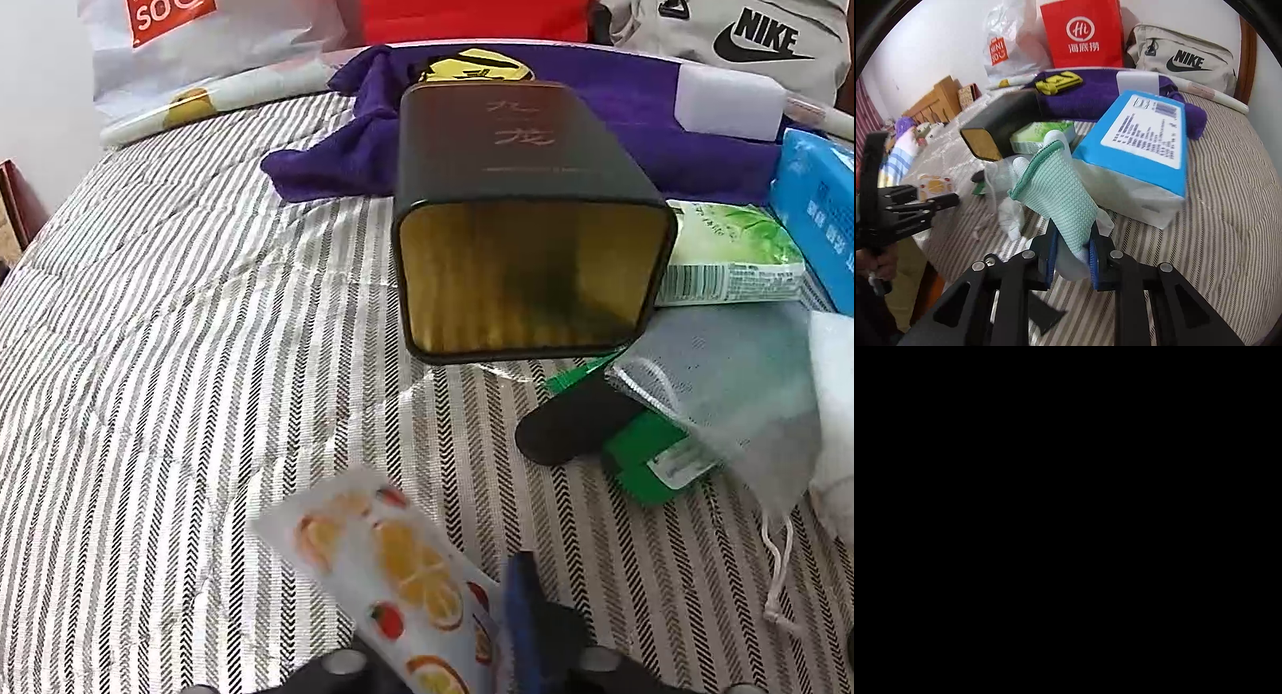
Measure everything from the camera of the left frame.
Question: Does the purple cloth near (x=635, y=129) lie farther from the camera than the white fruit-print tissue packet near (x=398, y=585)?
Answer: yes

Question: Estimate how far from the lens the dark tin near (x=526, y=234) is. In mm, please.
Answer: 128 mm

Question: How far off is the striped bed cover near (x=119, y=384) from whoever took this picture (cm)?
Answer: 17.3 cm

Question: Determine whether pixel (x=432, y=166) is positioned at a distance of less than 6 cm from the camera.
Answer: no

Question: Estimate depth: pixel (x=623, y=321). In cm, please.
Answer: 15.2 cm

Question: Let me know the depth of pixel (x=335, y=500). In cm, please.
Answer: 8.5 cm

